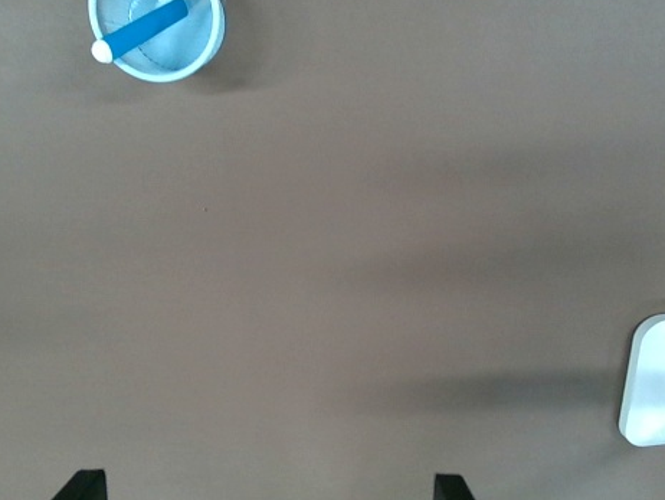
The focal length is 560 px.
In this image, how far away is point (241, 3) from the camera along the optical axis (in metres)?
0.482

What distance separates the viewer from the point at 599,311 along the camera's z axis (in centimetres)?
60.8

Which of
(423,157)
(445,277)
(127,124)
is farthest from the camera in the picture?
(445,277)

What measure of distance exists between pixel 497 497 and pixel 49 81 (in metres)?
0.669

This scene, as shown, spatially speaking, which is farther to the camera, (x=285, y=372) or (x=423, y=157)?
(x=285, y=372)

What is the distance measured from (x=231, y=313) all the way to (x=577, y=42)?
0.414 m

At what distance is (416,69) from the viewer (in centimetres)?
51.2

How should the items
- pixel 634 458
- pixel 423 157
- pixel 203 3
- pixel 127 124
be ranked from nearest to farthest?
pixel 203 3
pixel 127 124
pixel 423 157
pixel 634 458

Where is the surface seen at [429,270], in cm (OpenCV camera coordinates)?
(9.9, 2.1, 57.4)

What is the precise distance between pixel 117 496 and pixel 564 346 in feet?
1.780

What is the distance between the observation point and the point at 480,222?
56.3 cm

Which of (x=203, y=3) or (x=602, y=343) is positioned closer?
(x=203, y=3)

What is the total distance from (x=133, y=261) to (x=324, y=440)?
0.292m

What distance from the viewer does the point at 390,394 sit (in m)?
0.617

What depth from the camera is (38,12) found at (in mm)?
469

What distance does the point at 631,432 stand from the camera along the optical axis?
64.6cm

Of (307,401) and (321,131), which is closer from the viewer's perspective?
(321,131)

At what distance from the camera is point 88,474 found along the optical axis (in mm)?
137

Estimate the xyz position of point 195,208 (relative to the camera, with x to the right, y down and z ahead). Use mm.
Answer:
(-132, -40, 533)

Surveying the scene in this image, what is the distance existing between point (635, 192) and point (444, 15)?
0.262 m

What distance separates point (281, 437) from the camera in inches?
24.52

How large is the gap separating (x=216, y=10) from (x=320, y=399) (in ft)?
1.321

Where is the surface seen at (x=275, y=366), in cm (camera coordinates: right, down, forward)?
(-6.1, 12.6, 59.3)
